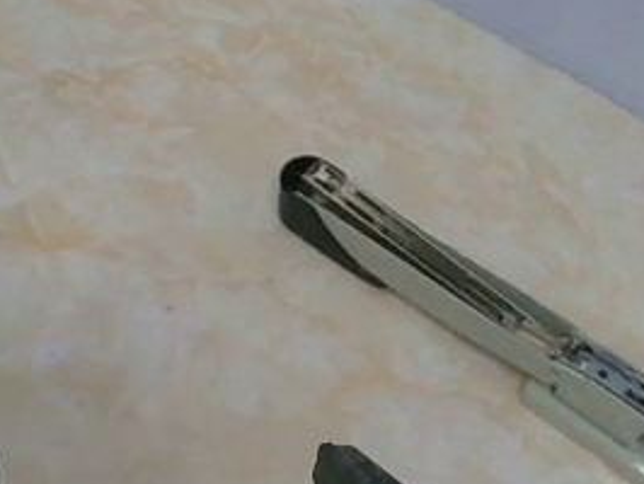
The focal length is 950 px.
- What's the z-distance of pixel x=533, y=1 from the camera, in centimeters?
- approx. 51.8 cm
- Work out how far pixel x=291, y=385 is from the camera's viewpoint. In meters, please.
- approx. 0.397 m
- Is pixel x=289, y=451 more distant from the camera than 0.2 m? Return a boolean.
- true
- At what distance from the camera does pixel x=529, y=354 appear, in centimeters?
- approx. 40.2 cm
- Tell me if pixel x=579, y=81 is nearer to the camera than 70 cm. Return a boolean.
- true
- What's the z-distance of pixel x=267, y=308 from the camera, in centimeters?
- approx. 41.6 cm
